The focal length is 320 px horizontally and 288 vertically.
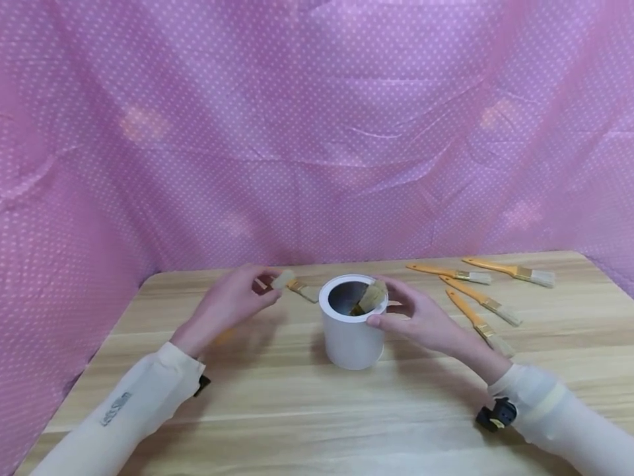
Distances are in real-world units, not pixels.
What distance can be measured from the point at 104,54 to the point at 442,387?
2.360 feet

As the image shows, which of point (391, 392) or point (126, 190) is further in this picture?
point (126, 190)

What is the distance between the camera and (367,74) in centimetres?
45.6

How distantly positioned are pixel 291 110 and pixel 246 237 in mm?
312

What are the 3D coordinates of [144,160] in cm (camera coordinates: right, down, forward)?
(-29.2, -14.6, 57.5)

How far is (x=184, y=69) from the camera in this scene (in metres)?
0.471

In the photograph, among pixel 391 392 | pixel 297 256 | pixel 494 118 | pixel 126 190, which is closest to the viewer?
pixel 391 392

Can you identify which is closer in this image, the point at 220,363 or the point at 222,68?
the point at 222,68

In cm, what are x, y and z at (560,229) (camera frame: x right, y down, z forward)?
(55.5, -2.1, 67.2)

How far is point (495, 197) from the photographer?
606 mm

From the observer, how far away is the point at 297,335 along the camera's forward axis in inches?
22.68

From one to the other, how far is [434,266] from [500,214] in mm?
186

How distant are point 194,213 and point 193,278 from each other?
0.550 feet

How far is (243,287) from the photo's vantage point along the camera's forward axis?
17.47 inches

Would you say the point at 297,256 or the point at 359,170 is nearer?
the point at 359,170

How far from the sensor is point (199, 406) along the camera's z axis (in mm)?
482

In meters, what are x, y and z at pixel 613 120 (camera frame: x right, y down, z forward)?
(0.522, -0.230, 0.510)

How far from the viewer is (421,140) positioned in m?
0.519

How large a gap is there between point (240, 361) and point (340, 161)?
40.8 centimetres

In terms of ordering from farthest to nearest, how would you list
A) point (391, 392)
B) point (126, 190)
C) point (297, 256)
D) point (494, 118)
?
point (297, 256) → point (126, 190) → point (494, 118) → point (391, 392)

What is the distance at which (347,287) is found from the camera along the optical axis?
485 millimetres

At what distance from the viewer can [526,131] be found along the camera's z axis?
514 millimetres

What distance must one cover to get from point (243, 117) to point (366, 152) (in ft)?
0.679
